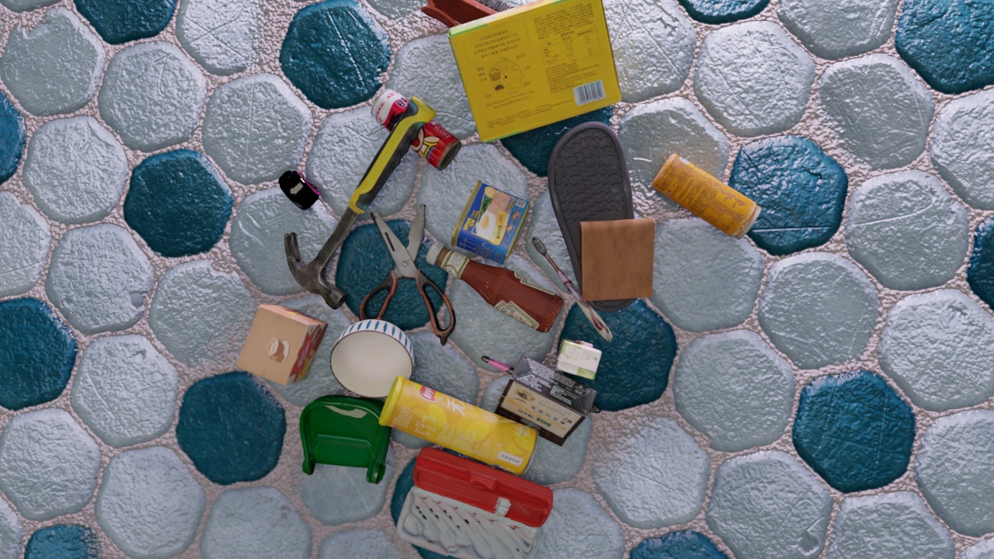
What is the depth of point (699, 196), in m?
0.98
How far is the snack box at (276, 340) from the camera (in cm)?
102.0
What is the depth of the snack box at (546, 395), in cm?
99.1
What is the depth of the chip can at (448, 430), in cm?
98.4
